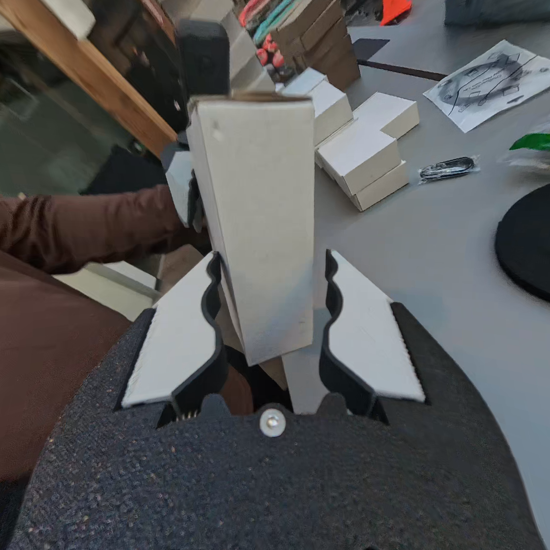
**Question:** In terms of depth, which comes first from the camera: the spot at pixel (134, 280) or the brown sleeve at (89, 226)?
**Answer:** brown sleeve at (89, 226)

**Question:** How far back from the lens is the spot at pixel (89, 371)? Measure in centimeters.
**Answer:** 24.9

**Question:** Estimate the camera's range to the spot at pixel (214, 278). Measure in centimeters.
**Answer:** 10.8

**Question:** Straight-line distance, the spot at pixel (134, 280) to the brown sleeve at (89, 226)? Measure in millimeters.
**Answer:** 2284

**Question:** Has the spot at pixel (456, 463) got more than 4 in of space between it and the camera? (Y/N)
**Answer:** N

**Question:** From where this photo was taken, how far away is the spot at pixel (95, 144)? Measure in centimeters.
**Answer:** 302.5

